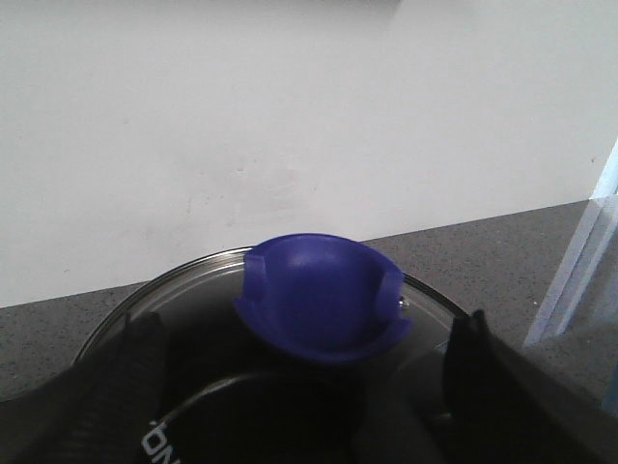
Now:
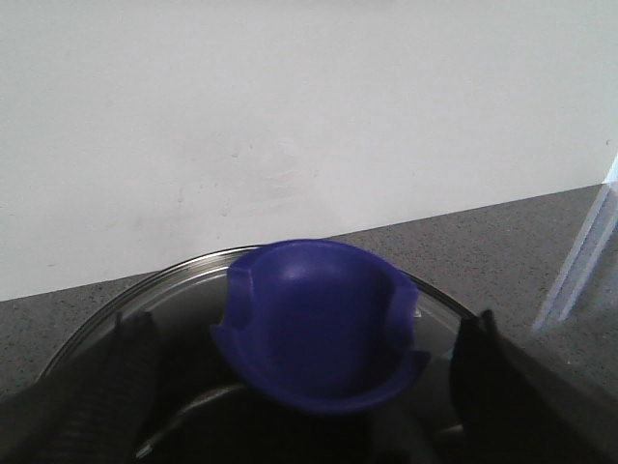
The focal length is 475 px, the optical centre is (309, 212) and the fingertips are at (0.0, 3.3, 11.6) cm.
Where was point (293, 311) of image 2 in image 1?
[299, 291]
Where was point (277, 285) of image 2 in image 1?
[285, 270]
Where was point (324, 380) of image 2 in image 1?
[325, 342]
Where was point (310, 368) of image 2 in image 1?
[313, 334]
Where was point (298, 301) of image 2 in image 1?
[303, 283]
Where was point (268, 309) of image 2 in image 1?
[278, 289]
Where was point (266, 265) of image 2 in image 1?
[276, 254]
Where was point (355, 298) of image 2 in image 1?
[351, 281]
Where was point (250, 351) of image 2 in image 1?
[264, 317]
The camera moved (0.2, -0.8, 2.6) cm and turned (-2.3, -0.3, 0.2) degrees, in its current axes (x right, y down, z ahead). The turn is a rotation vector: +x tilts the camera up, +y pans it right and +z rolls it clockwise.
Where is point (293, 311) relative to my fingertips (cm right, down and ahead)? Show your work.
Match in image 1: (299, 291)
Lens distortion: small
With the camera's turn undone = (299, 291) rotated by (2.3, 0.3, -0.2) degrees = (302, 272)
Shift in y = 272 − 311 = -39 px
Pixels from centre = 272 − 212 = 60 px
Depth = (focal length × move down − pixels from centre × move ahead) ÷ shift = (475 × (-0.8) − 60 × 2.6) ÷ (-39) = (-380 − 156) ÷ (-39) = -536 ÷ (-39) = 13.7 cm
Right of the camera = (x − centre x) × depth ÷ focal length = (293 − 309) × 13.7 ÷ 475 = -0.5 cm
Down from the camera = (y − centre y) × depth ÷ focal length = (311 − 212) × 13.7 ÷ 475 = 2.9 cm
From the fingertips = (right, down, depth) − fingertips = (-0.5, 2.9, 13.7) − (0.0, 3.3, 11.6) = (-0.5, -0.4, 2.1) cm
Between the fingers? no
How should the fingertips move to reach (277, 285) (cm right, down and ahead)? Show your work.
Match in image 1: (285, 270)
Lens distortion: small
With the camera's turn undone = (285, 270) rotated by (2.3, 0.3, -0.2) degrees = (288, 251)
Shift in y = 251 − 285 = -34 px
Pixels from centre = 251 − 212 = 39 px
Depth = (focal length × move down − pixels from centre × move ahead) ÷ shift = (475 × (-0.8) − 39 × 2.6) ÷ (-34) = (-380 − 101.4) ÷ (-34) = -481.4 ÷ (-34) = 14.2 cm
Right of the camera = (x − centre x) × depth ÷ focal length = (277 − 309) × 14.2 ÷ 475 = -1.0 cm
Down from the camera = (y − centre y) × depth ÷ focal length = (285 − 212) × 14.2 ÷ 475 = 2.2 cm
From the fingertips = (right, down, depth) − fingertips = (-1.0, 2.2, 14.2) − (0.0, 3.3, 11.6) = (-1.0, -1.1, 2.6) cm
Between the fingers? no
